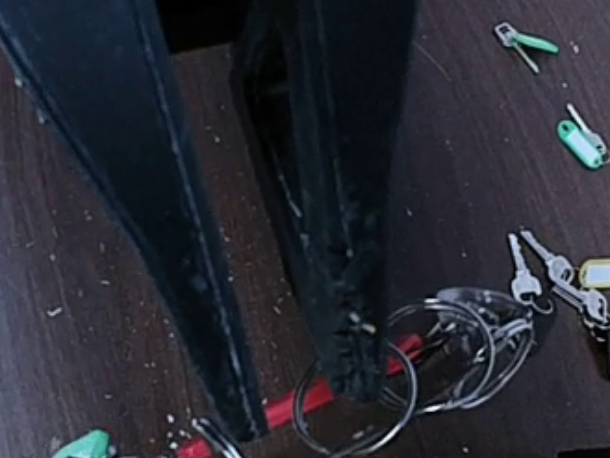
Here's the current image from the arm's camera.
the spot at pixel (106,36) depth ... 6.9 cm
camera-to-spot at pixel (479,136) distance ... 46.2 cm
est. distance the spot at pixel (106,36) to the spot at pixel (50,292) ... 29.4 cm
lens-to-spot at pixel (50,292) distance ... 33.1 cm
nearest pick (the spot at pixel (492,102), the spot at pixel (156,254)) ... the spot at pixel (156,254)
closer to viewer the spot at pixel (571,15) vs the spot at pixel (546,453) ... the spot at pixel (546,453)
